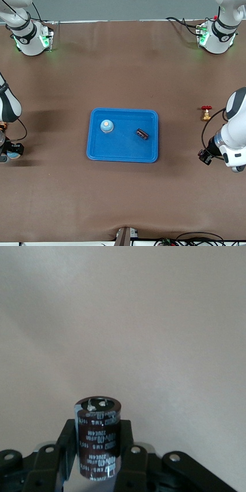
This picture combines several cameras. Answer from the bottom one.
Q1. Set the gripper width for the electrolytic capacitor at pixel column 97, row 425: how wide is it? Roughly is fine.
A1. 3 cm

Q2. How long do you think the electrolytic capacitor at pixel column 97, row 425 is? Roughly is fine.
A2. 5 cm

